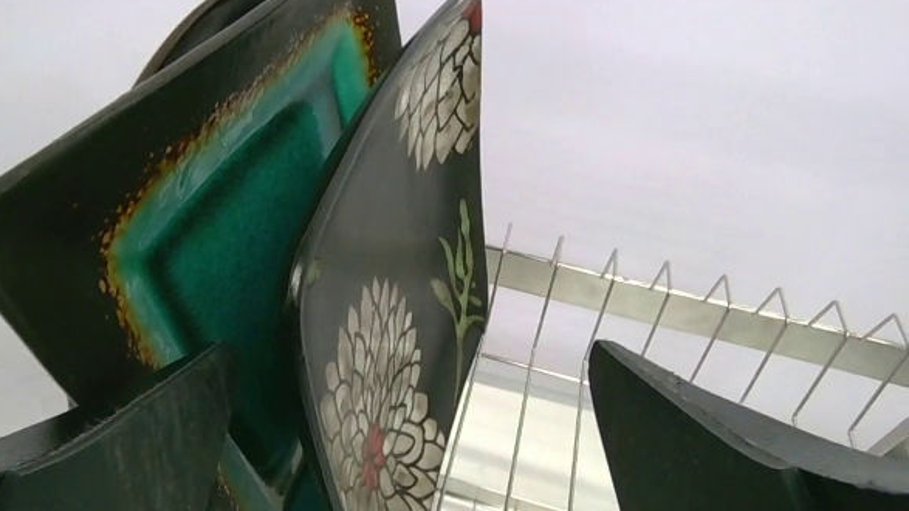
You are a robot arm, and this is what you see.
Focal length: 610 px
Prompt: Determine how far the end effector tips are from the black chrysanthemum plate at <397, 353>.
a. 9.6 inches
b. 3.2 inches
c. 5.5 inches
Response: b.

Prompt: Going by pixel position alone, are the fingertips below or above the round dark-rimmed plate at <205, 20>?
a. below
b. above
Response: a.

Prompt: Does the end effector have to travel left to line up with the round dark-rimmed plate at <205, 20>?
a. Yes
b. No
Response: a.

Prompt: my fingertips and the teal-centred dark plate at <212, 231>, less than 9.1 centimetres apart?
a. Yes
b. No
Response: a.

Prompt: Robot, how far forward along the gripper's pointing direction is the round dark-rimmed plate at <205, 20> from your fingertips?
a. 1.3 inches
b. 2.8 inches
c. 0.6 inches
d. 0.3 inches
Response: b.

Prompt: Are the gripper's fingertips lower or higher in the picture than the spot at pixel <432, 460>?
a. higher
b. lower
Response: a.

